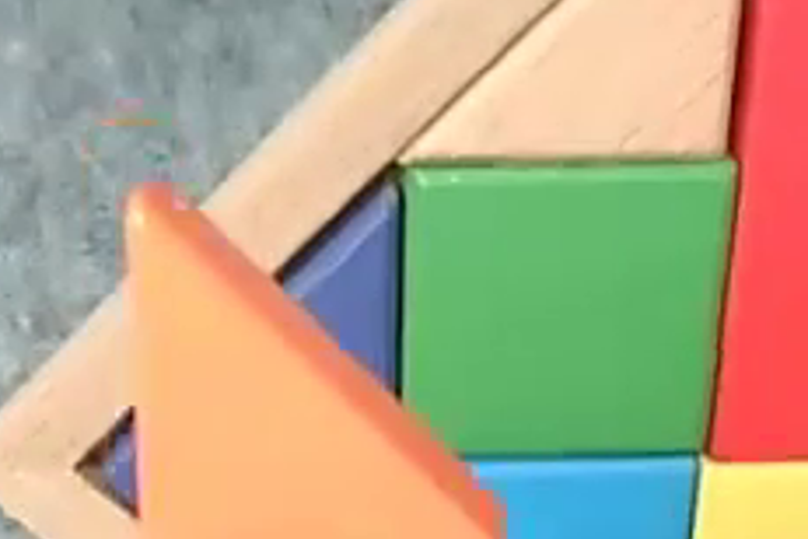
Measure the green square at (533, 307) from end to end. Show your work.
Actual span ~ 3.5 cm
Edge pixels: (403, 307), (718, 307)
Span in pixels = 718 - 403 = 315 px
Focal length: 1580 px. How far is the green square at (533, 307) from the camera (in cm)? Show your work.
Distance from the camera = focal length * actual span / span in pixels = 1580 * 3.5 / 315 = 17.6 cm
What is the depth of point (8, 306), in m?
0.185
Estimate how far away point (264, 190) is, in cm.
17.1
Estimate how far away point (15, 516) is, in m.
0.188
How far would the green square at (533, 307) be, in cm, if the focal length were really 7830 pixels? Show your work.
Distance from the camera = focal length * actual span / span in pixels = 7830 * 3.5 / 315 = 87.0 cm
